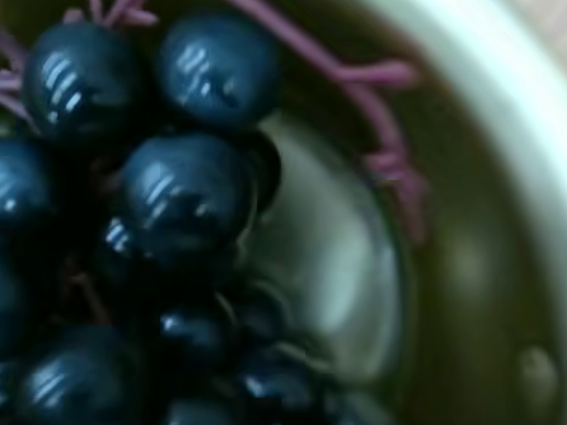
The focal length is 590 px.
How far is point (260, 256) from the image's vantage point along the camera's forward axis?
0.146 metres

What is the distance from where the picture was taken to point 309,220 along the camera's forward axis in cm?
14.5

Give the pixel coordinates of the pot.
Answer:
[499, 269]

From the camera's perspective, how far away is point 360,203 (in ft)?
0.470

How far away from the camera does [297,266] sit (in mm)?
146

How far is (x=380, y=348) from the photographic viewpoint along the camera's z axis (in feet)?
0.483

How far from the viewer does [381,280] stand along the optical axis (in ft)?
0.475

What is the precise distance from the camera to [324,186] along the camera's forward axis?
0.144 meters
